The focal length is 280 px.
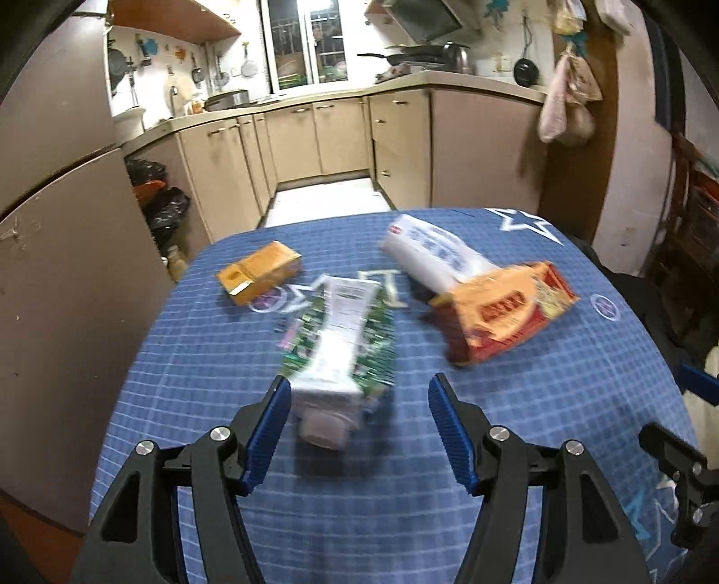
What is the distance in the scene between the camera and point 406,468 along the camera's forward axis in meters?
0.147

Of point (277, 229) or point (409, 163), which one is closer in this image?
point (277, 229)

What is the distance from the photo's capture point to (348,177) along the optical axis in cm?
220.7

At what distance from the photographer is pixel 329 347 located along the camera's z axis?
0.632 feet

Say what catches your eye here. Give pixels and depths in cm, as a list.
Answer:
- small orange box (259, 279): 27.5 cm
- white wrapped roll (432, 261): 23.4 cm
- blue star-patterned tablecloth (360, 517): 12.6 cm

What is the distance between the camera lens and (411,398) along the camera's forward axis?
0.603 feet

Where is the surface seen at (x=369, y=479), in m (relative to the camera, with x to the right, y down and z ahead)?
(0.006, 0.106, 0.144)

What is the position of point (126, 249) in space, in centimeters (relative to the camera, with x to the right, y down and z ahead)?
(-43.1, -10.2, 36.8)

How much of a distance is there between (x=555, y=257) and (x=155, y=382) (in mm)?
486

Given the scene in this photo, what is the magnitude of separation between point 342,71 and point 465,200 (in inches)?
87.61

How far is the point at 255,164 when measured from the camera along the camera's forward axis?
1.499m

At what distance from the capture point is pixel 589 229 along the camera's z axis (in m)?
0.698

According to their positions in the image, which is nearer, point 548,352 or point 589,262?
point 548,352

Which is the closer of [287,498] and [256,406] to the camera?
[256,406]

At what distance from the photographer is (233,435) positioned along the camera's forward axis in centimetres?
7.1

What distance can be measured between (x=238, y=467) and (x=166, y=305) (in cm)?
31.9

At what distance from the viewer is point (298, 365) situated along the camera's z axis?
0.175 m

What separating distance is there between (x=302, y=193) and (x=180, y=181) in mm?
1465
